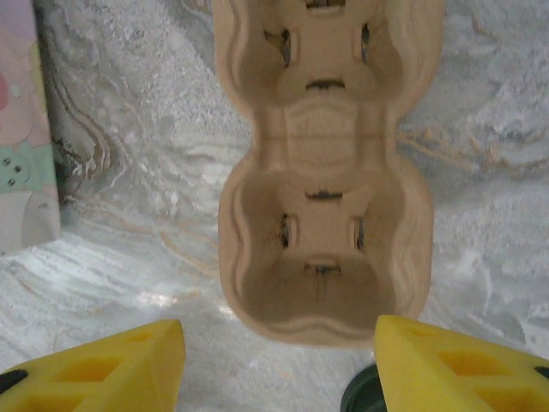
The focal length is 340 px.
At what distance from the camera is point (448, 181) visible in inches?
8.05

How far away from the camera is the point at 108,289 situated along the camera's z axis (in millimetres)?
256

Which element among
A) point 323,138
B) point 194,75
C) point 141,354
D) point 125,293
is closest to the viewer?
point 141,354

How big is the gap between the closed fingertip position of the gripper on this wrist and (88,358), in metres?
0.05

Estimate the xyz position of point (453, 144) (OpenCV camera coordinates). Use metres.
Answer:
(0.107, -0.037, 0.201)

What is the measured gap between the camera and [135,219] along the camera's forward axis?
0.801 ft

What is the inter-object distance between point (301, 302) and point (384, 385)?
100mm

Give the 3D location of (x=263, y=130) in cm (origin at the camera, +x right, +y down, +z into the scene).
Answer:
(-0.6, -3.8, 16.8)

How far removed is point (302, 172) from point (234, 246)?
0.05 metres

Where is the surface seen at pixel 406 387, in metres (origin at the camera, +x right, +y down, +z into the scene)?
(0.029, 0.040, 0.073)

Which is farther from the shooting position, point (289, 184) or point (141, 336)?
point (289, 184)

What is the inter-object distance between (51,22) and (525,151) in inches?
12.75

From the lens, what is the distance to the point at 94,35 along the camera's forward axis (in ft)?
0.76

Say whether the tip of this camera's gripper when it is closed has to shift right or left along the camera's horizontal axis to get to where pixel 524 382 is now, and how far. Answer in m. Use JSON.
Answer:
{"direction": "right", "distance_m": 0.043}

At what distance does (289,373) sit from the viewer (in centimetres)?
24.0

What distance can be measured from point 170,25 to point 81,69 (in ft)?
0.24

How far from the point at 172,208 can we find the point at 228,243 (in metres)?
0.08

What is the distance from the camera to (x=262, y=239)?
184 millimetres

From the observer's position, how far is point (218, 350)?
247mm

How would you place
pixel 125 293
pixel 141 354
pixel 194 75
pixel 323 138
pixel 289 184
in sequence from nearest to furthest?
pixel 141 354
pixel 323 138
pixel 289 184
pixel 194 75
pixel 125 293

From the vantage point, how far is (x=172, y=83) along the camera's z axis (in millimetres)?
226

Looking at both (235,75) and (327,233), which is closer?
(235,75)

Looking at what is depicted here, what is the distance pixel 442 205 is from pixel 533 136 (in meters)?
0.06

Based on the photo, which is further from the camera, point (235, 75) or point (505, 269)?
point (505, 269)

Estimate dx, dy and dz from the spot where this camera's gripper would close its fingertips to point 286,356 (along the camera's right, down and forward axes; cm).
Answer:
(0.7, 7.2, 14.5)

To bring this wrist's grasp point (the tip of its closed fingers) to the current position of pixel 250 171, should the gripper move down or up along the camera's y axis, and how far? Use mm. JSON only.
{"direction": "up", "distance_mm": 53}

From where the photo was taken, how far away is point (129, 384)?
2.45 inches
